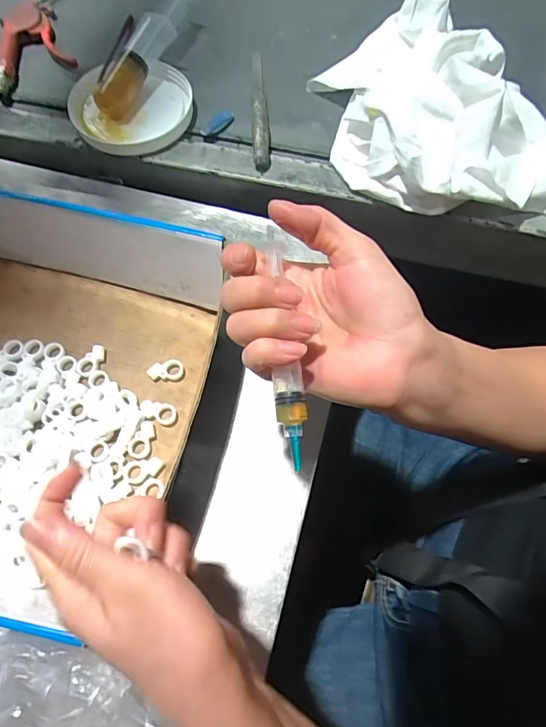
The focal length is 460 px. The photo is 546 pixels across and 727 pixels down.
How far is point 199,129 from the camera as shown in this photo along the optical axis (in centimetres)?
49.6

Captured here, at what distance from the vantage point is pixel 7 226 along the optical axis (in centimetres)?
40.7

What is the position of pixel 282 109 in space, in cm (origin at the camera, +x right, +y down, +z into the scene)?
(1.1, -28.9, 51.8)

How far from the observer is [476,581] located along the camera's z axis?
0.335 metres

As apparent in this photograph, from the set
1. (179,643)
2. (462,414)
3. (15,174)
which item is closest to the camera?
(179,643)

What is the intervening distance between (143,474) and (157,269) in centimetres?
17.9

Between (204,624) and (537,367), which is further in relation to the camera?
(537,367)

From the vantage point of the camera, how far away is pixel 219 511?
0.363 metres

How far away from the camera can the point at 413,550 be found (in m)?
0.425

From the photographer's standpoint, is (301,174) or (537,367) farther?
(301,174)

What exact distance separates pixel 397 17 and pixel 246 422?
492 mm

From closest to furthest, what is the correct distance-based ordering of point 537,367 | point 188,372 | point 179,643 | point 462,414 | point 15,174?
point 179,643 → point 462,414 → point 537,367 → point 188,372 → point 15,174

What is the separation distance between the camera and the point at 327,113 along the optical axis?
519 mm

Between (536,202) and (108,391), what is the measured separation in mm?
434

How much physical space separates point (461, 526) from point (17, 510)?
366mm

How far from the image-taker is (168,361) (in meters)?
0.403

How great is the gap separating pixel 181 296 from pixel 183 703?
0.318 metres

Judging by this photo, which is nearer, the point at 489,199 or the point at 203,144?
the point at 489,199

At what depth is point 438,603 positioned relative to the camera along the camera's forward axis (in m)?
0.375

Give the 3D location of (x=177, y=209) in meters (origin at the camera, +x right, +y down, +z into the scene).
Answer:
(-0.103, -0.166, 0.492)

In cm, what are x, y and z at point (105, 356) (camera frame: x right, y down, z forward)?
(-14.9, -0.6, 40.7)

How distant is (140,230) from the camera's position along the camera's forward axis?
1.246 ft

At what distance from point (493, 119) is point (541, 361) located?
24.1 cm
